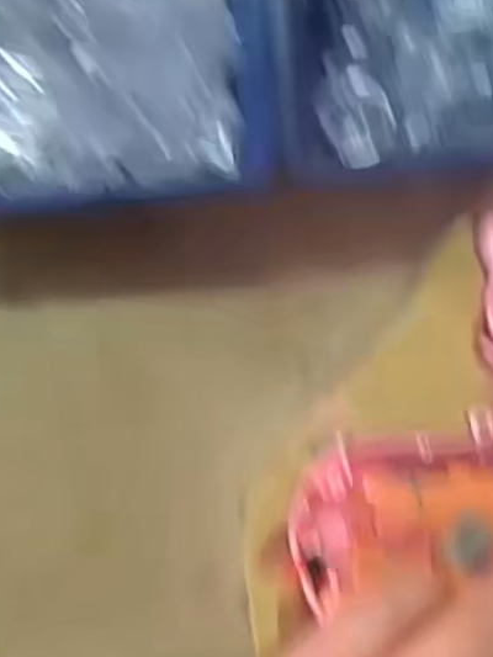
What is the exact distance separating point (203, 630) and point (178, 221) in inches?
5.99

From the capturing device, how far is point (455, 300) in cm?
24.9

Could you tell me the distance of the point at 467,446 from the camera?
9.64 inches

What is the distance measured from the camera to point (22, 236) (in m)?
0.31

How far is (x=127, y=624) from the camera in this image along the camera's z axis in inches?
11.63

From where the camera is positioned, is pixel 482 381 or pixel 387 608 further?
pixel 482 381

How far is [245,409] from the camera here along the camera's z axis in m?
0.30

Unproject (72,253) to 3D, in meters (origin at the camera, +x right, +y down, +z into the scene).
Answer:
(-0.067, -0.029, 0.307)

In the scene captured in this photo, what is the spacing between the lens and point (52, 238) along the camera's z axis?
1.008ft

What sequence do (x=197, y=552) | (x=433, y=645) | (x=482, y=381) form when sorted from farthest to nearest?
1. (x=197, y=552)
2. (x=482, y=381)
3. (x=433, y=645)

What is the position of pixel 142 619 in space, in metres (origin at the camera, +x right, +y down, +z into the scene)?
(-0.037, 0.105, 0.295)

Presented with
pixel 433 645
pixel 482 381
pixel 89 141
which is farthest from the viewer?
pixel 89 141

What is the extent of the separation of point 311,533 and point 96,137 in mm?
148

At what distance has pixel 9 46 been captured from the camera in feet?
0.85

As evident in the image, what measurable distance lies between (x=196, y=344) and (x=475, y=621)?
0.505 feet

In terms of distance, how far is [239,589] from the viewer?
29.3 cm

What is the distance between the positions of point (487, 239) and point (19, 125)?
0.535 feet

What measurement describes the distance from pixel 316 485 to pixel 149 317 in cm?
9.7

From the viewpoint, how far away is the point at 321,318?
0.30 metres

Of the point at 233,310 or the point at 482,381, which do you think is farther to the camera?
the point at 233,310

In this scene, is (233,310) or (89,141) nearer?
(89,141)

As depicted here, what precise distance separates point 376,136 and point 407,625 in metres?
0.16

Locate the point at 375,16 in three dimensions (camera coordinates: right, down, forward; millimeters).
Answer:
(48, -116, 286)
